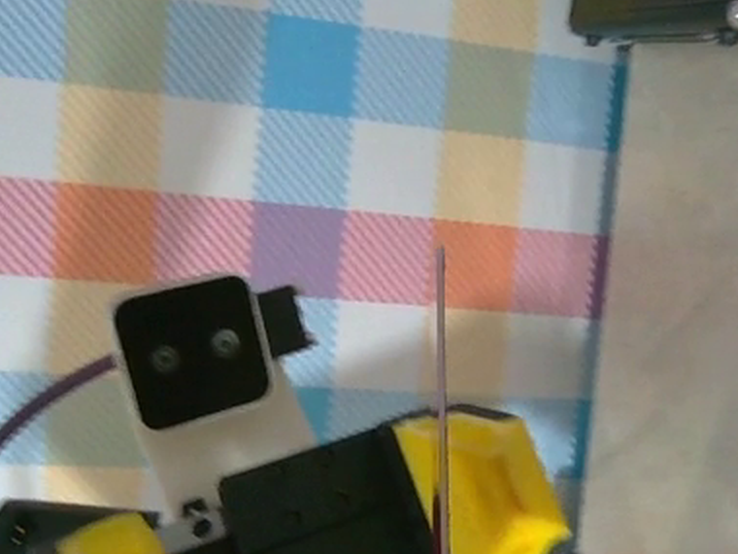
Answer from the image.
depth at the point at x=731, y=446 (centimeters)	49.7
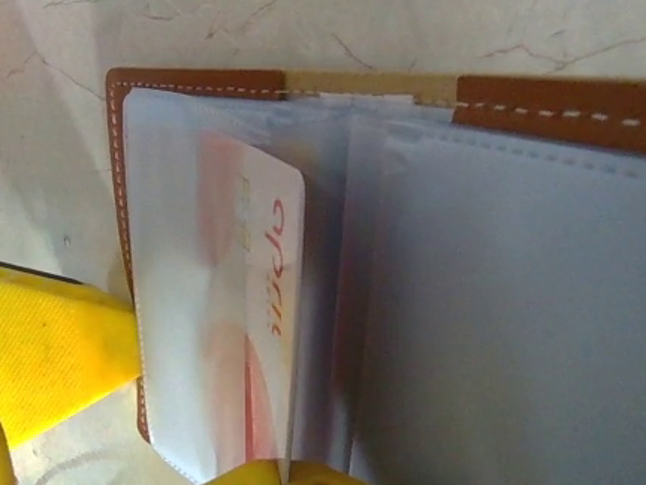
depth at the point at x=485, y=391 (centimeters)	8.6
